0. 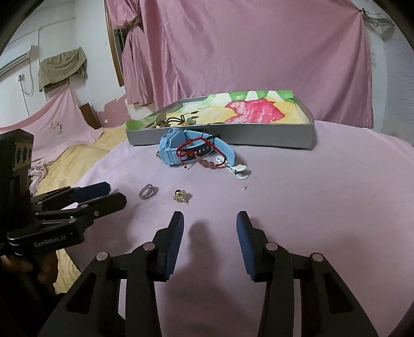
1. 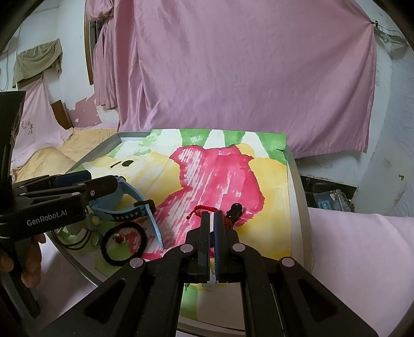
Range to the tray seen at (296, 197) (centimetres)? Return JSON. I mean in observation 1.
{"estimate_cm": 15.5}
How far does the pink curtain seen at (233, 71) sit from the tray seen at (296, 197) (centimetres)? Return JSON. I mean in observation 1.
{"estimate_cm": 75.2}
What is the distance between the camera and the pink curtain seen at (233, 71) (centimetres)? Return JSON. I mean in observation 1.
{"estimate_cm": 69.8}
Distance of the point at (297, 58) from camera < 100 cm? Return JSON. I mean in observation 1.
{"estimate": true}
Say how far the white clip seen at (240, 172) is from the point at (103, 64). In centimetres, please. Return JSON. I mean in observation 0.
{"estimate_cm": 226.7}
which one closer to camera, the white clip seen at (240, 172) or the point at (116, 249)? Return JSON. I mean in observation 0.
{"estimate": "point at (116, 249)"}
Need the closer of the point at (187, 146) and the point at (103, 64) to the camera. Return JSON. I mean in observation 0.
{"estimate": "point at (187, 146)"}
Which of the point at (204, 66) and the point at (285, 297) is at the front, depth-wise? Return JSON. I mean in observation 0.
{"estimate": "point at (285, 297)"}
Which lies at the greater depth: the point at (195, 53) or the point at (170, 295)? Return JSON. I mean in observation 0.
{"estimate": "point at (195, 53)"}
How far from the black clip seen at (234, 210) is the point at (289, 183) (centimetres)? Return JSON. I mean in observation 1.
{"estimate_cm": 8.5}
